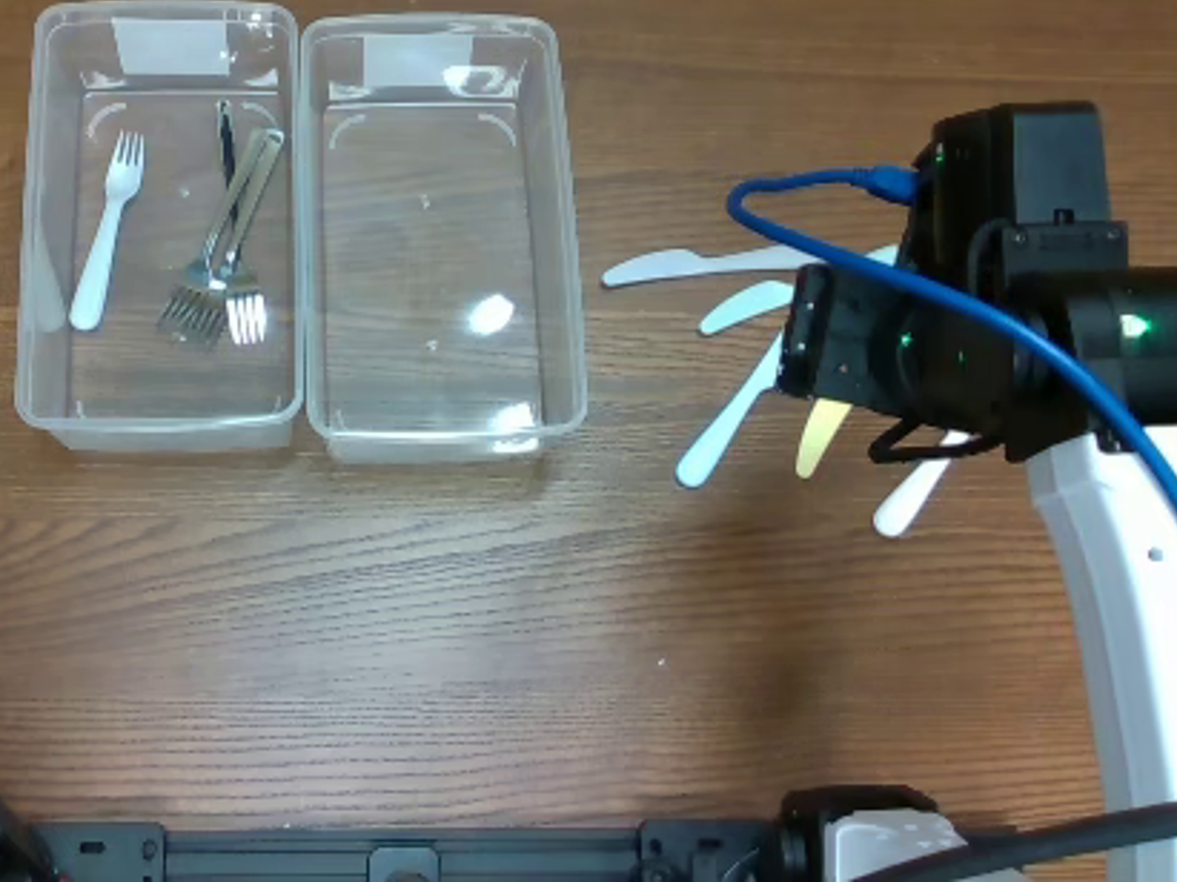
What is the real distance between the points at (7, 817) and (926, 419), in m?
0.526
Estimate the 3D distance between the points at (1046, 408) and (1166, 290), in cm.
5.7
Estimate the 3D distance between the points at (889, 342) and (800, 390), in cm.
6.2
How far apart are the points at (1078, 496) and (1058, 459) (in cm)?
1.5
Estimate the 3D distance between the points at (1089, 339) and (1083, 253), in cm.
7.6
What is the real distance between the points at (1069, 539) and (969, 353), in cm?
7.5
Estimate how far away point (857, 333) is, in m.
0.628
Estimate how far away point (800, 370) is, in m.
0.654
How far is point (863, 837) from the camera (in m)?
0.662
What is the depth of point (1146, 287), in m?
0.455
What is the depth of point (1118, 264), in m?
0.506
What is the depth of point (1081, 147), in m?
0.505
